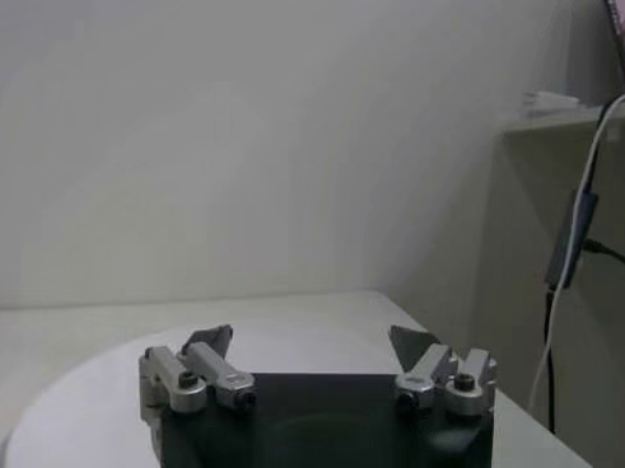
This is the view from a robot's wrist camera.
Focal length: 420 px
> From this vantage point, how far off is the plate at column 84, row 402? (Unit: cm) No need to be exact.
~35cm
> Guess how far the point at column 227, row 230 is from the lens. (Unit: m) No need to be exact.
~0.68m
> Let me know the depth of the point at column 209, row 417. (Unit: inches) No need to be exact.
~5in
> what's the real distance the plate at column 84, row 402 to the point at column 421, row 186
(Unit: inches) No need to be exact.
~24in
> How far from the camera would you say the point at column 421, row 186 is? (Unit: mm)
~755mm
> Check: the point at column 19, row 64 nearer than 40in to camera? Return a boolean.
True
